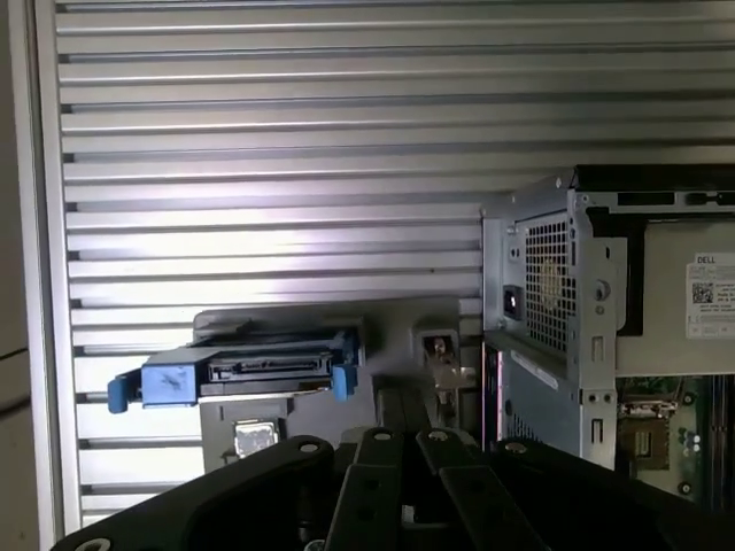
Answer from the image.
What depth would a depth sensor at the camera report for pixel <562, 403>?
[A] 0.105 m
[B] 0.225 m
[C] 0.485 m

B

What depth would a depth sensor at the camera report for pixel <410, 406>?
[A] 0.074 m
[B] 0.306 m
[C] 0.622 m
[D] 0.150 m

D

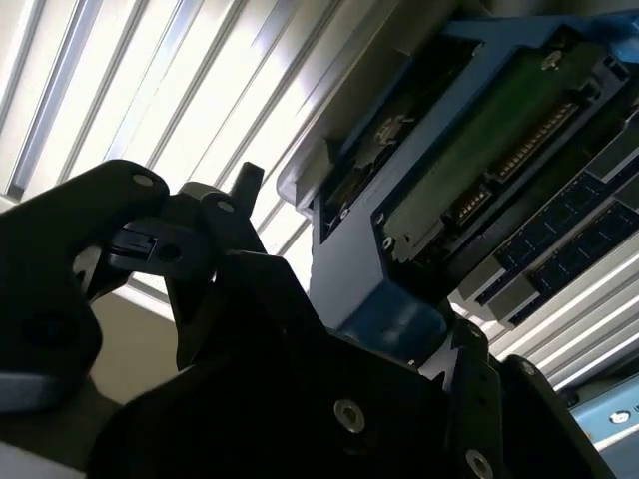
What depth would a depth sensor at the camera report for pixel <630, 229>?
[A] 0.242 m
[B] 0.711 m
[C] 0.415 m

A

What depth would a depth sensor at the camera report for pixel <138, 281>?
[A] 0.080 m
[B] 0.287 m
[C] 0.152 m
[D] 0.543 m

B

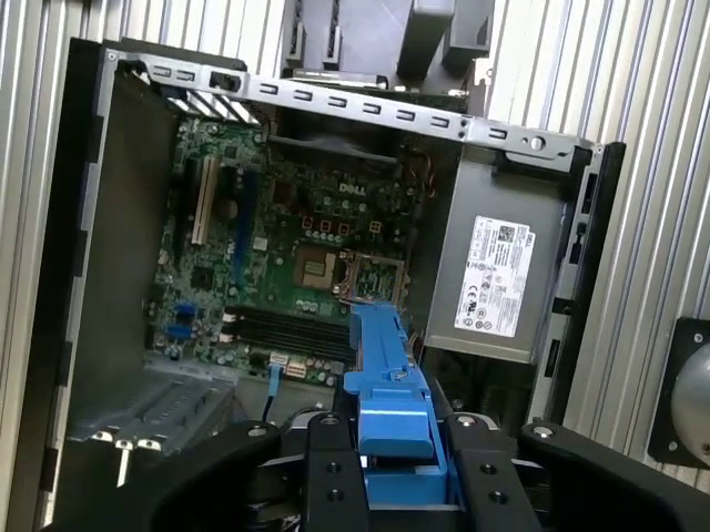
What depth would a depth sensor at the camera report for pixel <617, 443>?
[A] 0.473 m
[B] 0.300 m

A

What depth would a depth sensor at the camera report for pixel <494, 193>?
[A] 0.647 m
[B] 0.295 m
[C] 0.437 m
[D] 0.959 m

B

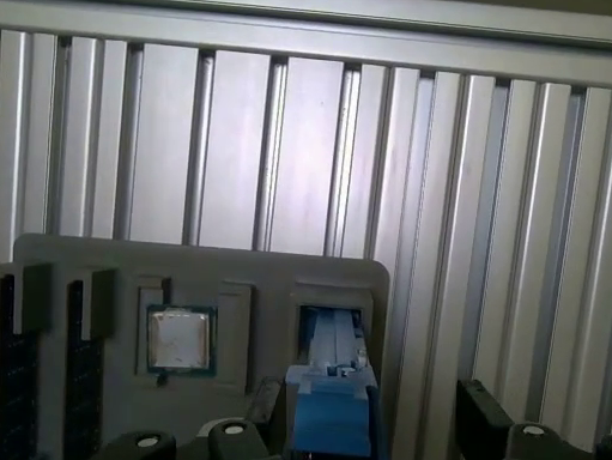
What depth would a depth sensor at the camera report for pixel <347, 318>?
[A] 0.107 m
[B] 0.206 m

B

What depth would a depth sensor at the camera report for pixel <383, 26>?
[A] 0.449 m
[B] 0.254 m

B

